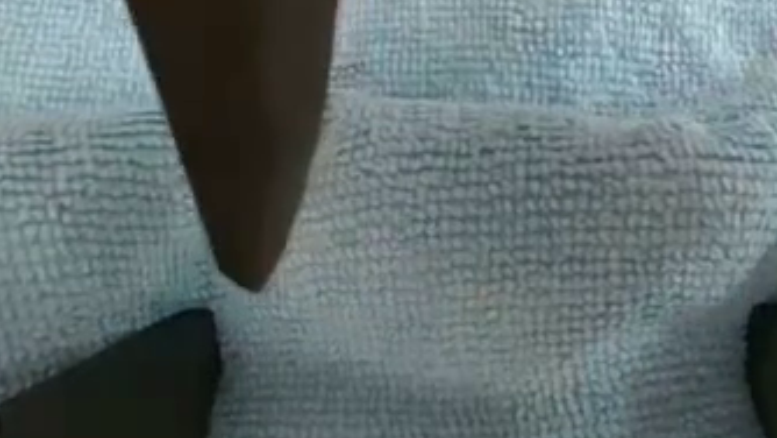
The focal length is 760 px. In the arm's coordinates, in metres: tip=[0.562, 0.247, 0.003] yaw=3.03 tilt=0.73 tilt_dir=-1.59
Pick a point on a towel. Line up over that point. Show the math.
Towel: at (482, 290)
Going straight down, the gripper lands at: (508, 352)
Offset right in the image ≈ -0.004 m
Offset up in the image ≈ 0.007 m
Image right, in the arm's axes = (cos(yaw), sin(yaw)) = (cos(3.03), sin(3.03)) = (-0.994, 0.111)
Image up, in the arm's axes = (-sin(yaw), cos(yaw)) = (-0.111, -0.994)
Move = offset right × image right + offset up × image up = -0.004 × (-0.994, 0.111) + 0.007 × (-0.111, -0.994) = (0.003, -0.007) m
New position = tip + move = (0.562, 0.247) + (0.003, -0.007) = (0.565, 0.240) m
Length of the move = √(0.003² + (-0.007)²) = 0.008 m
Lined up before the move (within 0.02 m)? 0.008 < 0.02, so yes
